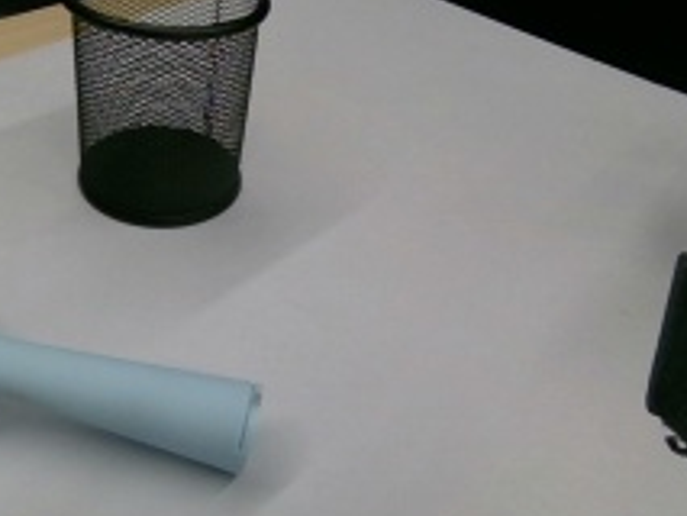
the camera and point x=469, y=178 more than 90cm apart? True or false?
false

